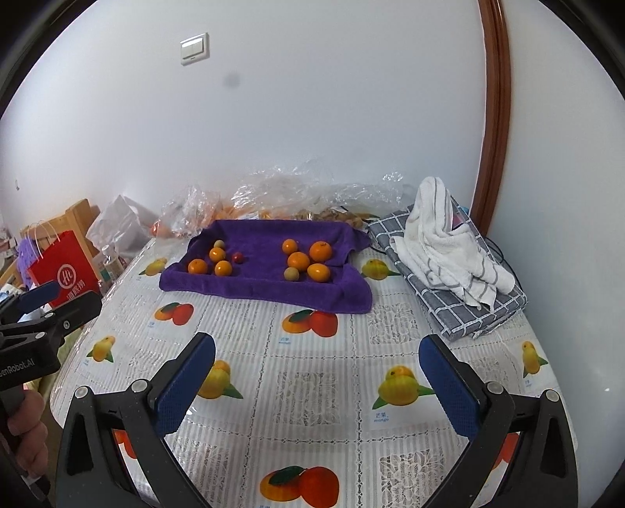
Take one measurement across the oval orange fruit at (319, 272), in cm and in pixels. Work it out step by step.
Real span ≈ 4.2 cm
Endpoints: (307, 268), (330, 276)
Span in pixels = √((330 − 307)² + (276 − 268)²) = 24 px
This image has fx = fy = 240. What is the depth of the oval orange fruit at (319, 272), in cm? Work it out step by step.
Distance from the camera = focal length × real span ÷ span in pixels = 240 × 4.2 ÷ 24 = 42.0 cm
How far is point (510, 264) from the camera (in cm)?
47.7
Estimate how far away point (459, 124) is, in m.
0.472
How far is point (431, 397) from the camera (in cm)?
24.5
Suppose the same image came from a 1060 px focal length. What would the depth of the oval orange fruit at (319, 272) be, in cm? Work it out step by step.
Distance from the camera = focal length × real span ÷ span in pixels = 1060 × 4.2 ÷ 24 = 185.5 cm
